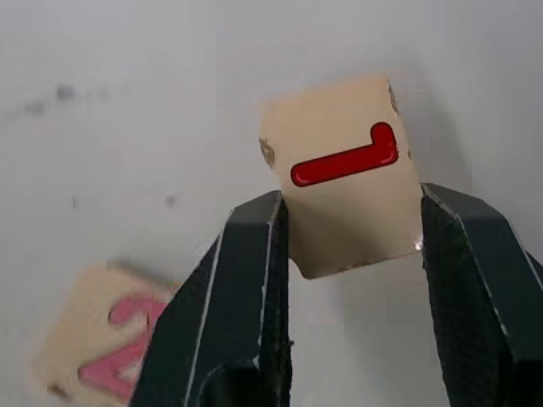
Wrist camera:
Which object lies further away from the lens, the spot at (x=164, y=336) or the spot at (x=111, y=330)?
The spot at (x=111, y=330), I'd say.

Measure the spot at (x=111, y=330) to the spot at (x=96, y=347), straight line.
Best guess: 0.4 centimeters.

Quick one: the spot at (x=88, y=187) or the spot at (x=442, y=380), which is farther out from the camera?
The spot at (x=88, y=187) is further.

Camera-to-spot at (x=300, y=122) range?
The depth is 10.1 centimeters.

